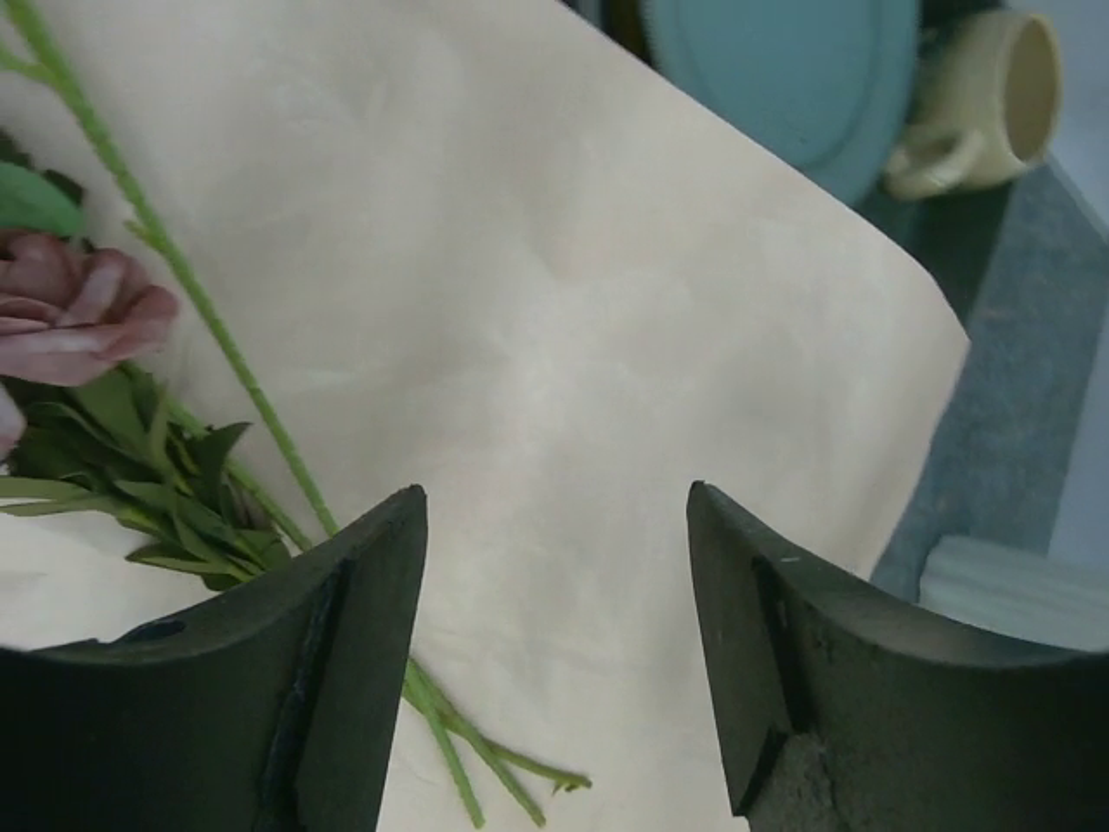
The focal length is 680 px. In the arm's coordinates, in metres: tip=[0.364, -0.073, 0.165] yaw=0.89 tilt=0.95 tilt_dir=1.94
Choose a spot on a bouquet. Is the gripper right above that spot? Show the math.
Bouquet: pixel (97, 437)
Going straight down, the gripper lands at: (343, 435)
Gap right in the image ≈ -0.082 m
Gap up in the image ≈ 0.008 m
Image right, in the arm's axes = (cos(yaw), sin(yaw)) = (cos(0.89), sin(0.89)) = (0.629, 0.777)
Image up, in the arm's axes = (-sin(yaw), cos(yaw)) = (-0.777, 0.629)
Move = gap right × image right + gap up × image up = -0.082 × (0.629, 0.777) + 0.008 × (-0.777, 0.629) = (-0.058, -0.059) m
New position = tip + move = (0.364, -0.073) + (-0.058, -0.059) = (0.306, -0.132) m
Length of the move = √((-0.058)² + (-0.059)²) = 0.083 m
Lined up (within 0.02 m)? 0.083 ≥ 0.02, so no
